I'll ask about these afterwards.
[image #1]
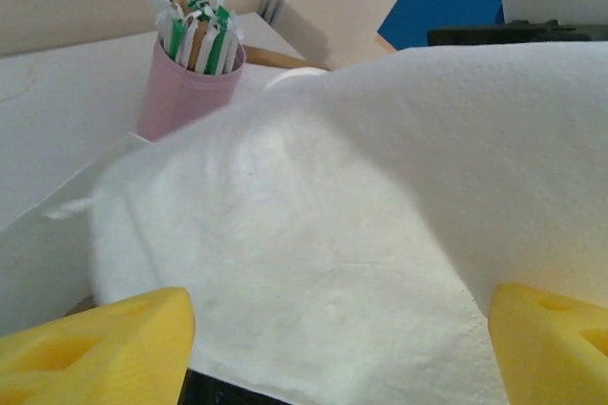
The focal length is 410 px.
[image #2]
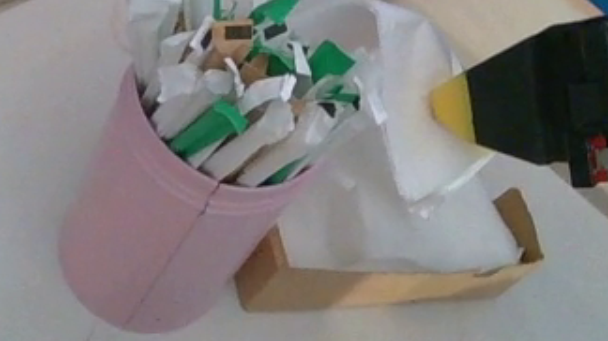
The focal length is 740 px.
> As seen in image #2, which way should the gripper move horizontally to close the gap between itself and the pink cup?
left
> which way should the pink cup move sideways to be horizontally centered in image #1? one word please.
right
